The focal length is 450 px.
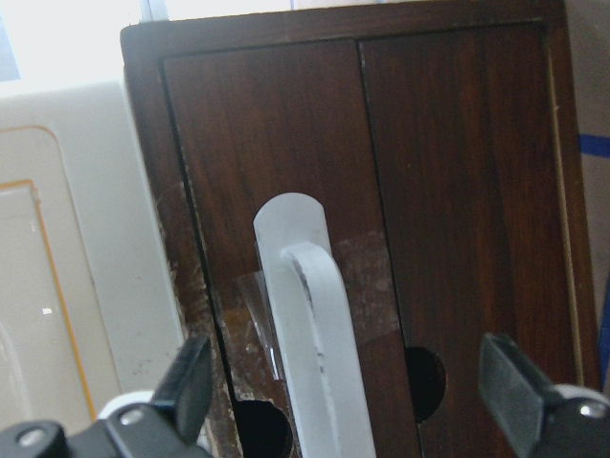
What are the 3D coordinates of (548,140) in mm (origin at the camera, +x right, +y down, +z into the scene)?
(120, -44, 218)

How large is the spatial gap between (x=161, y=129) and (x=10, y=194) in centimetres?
5.8

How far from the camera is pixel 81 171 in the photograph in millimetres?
167

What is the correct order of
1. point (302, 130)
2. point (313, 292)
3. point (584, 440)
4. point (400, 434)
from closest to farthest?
point (584, 440) → point (313, 292) → point (302, 130) → point (400, 434)

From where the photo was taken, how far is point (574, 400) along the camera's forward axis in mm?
100

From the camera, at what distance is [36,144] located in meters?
0.163

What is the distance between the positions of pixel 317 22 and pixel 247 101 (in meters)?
0.044

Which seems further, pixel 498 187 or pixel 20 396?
pixel 498 187

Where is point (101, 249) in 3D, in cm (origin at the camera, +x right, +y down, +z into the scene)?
(-7.7, 0.8, 17.1)

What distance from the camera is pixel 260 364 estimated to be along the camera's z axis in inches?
7.37

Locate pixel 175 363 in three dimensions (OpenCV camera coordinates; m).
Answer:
(-0.035, 0.037, 0.123)

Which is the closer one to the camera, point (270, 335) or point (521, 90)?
point (270, 335)

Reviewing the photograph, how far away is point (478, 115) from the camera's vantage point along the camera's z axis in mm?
208

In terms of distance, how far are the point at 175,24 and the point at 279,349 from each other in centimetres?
13.3

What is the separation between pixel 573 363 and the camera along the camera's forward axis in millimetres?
234

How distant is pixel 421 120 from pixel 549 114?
69 millimetres

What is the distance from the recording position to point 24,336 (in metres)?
0.167

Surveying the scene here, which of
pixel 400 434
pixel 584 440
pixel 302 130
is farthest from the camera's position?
pixel 400 434

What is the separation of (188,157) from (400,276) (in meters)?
0.106

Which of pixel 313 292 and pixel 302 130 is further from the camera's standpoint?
pixel 302 130

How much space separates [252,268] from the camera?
0.183 meters

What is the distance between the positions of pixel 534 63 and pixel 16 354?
255 millimetres

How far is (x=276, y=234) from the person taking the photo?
18.1cm
